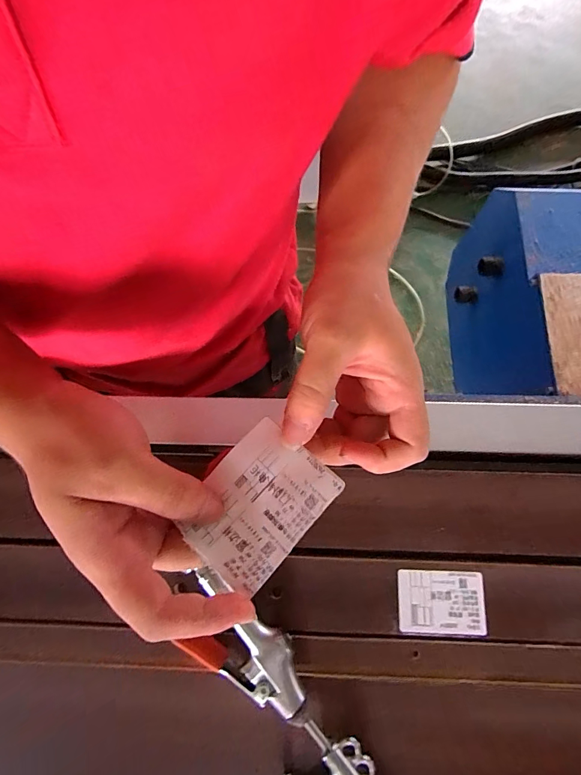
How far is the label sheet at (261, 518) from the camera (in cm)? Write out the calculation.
Endpoints: (305, 449), (205, 567)
Physical size ≈ 8.2 cm
Apparent size = √((305 - 205)² + (567 - 449)²) = 155 px
Focal length ≈ 390 px
Depth = focal length · physical size / apparent size = 390 · 8.2 / 155 = 20.6 cm
